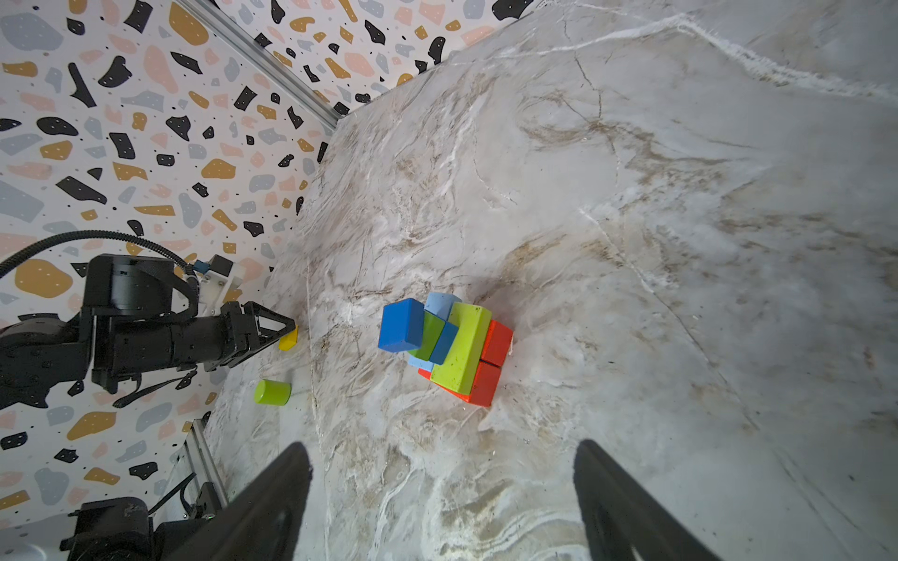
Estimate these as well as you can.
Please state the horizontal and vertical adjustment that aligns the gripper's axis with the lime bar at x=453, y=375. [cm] right 1.0 and down 7.3
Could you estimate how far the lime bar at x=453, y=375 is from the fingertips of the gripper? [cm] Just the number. 13.3
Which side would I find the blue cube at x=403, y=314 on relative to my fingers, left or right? left
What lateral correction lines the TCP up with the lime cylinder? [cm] left 23.3
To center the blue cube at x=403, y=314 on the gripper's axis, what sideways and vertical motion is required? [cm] left 2.4 and down 3.0
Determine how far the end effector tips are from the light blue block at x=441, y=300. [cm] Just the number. 17.1
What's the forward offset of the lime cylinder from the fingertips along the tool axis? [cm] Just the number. 26.5
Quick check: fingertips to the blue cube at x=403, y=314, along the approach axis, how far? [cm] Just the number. 12.0
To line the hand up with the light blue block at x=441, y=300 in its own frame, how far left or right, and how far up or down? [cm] right 0.1 and down 4.6
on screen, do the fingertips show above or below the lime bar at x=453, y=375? below
